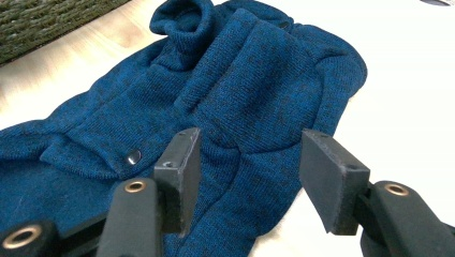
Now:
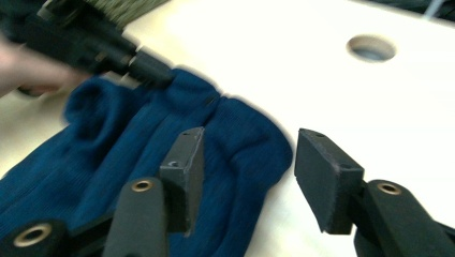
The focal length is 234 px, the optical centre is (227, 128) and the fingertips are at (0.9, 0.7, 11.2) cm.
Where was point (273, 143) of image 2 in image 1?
[352, 58]
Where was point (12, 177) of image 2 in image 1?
[98, 86]
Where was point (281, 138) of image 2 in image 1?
[357, 57]
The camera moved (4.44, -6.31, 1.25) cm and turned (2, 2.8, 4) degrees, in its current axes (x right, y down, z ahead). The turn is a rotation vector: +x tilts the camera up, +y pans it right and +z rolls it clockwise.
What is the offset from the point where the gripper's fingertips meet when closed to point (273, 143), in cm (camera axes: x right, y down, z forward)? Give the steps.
Match in image 1: (352, 58)
Lens distortion: small
Without the rotation = (352, 58) rotated by (-2, -2.8, -4) degrees = (332, 61)
Parallax in y = 61 - 143 = -82 px
Pixels from centre = 61 - 128 = -67 px
Depth = (focal length * move down - pixels from centre * move ahead) / parallax = (234 * (-6.31) - (-67) * 1.25) / (-82) = (-1476.54 - (-83.75)) / (-82) = -1392.79 / (-82) = 17.0 cm
Right of the camera = (x - centre x) * depth / focal length = (273 - 227) * 17.0 / 234 = 3.3 cm
Down from the camera = (y - centre y) * depth / focal length = (143 - 128) * 17.0 / 234 = 1.1 cm
Offset = (right, down, depth) - fingertips = (3.3, 1.1, 17.0) - (0.9, 0.7, 11.2) = (2.4, 0.4, 5.8) cm
Would the fingertips close on that exact spot? no
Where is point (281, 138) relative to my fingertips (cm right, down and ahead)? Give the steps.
Match in image 1: (357, 57)
Lens distortion: small
Without the rotation = (357, 57) rotated by (-2, -2.8, -4) degrees = (336, 59)
Parallax in y = 59 - 138 = -79 px
Pixels from centre = 59 - 128 = -69 px
Depth = (focal length * move down - pixels from centre * move ahead) / parallax = (234 * (-6.31) - (-69) * 1.25) / (-79) = (-1476.54 - (-86.25)) / (-79) = -1390.29 / (-79) = 17.6 cm
Right of the camera = (x - centre x) * depth / focal length = (281 - 227) * 17.6 / 234 = 4.1 cm
Down from the camera = (y - centre y) * depth / focal length = (138 - 128) * 17.6 / 234 = 0.8 cm
Offset = (right, down, depth) - fingertips = (4.1, 0.8, 17.6) - (0.9, 0.7, 11.2) = (3.2, 0.1, 6.4) cm
Would the fingertips close on that exact spot? no
